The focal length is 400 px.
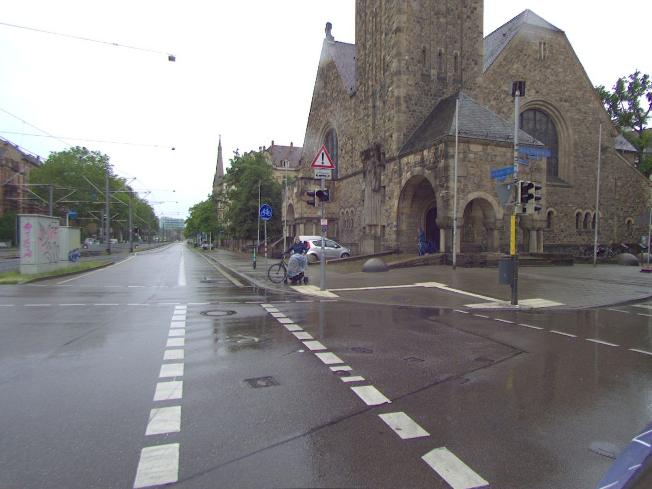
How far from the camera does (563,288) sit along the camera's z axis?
43.3 ft

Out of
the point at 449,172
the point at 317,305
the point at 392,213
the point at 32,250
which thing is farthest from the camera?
the point at 392,213

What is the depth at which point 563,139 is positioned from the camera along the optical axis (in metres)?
34.6

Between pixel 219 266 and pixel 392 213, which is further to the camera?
pixel 392 213

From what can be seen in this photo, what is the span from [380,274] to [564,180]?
25.1m

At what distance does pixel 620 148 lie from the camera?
42.0 metres

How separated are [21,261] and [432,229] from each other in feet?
77.1

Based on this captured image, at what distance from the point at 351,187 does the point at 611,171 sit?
23.1m

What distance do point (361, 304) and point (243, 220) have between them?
39.9 metres

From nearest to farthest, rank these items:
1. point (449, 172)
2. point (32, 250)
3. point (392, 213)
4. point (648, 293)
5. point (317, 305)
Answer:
point (317, 305) → point (648, 293) → point (32, 250) → point (449, 172) → point (392, 213)

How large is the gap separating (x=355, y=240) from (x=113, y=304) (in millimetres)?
24917

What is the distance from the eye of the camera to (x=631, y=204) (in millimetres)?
38249

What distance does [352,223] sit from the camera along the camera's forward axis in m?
34.3

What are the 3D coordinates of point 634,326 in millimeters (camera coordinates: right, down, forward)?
(5974, 1523, 7943)

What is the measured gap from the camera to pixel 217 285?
14.1m

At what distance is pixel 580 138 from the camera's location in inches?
1360

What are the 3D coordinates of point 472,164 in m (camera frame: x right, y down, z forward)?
(8.01, -4.19, 22.13)

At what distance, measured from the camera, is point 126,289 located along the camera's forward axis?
1183cm

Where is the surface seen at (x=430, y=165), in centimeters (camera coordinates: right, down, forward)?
(598, -438, 2323)

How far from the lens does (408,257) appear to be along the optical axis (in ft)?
77.9

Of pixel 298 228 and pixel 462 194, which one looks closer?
pixel 462 194

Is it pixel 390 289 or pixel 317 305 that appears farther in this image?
pixel 390 289

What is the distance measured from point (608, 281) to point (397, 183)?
13895 millimetres
